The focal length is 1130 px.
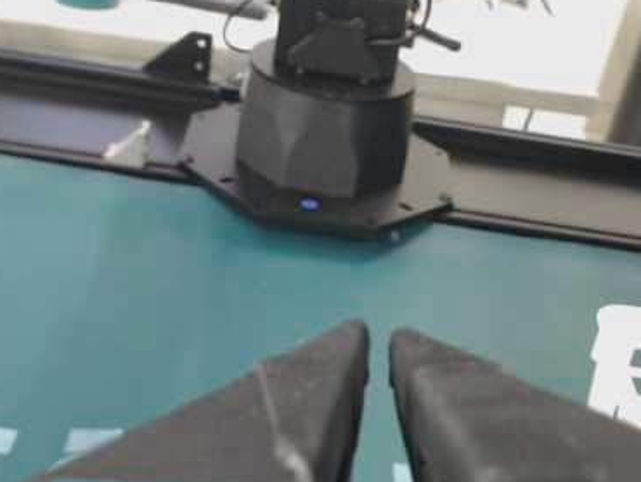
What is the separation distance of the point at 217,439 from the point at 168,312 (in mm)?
586

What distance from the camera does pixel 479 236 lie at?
82.8 centimetres

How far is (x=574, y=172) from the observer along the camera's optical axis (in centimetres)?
95.3

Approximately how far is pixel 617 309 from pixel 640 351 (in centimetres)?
13.1

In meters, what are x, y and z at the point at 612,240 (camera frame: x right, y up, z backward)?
(0.220, 0.001, -0.842)

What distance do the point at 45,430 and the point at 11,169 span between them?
0.947ft

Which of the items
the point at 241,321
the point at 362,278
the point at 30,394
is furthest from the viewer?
the point at 362,278

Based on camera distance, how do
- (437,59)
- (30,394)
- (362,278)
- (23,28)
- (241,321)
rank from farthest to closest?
1. (437,59)
2. (23,28)
3. (362,278)
4. (241,321)
5. (30,394)

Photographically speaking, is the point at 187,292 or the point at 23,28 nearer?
the point at 187,292

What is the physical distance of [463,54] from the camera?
1339mm

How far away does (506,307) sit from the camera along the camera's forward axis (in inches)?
29.32

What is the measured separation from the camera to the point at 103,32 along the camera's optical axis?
121.4cm

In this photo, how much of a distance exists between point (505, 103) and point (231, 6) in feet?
1.095

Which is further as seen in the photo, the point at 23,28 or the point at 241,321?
the point at 23,28

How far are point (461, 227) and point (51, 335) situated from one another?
327 mm

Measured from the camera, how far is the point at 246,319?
0.687 meters

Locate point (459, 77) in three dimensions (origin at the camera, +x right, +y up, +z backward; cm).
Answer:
(15.8, 18.5, -127.8)

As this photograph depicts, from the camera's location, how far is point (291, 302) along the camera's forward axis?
0.712 meters

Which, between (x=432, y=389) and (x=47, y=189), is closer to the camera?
(x=432, y=389)

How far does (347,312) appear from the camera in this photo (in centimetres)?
70.9

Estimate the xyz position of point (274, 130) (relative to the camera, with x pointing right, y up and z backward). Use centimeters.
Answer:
(-3.1, 7.6, -78.4)

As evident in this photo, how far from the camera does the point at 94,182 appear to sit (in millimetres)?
809

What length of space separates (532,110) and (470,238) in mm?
513
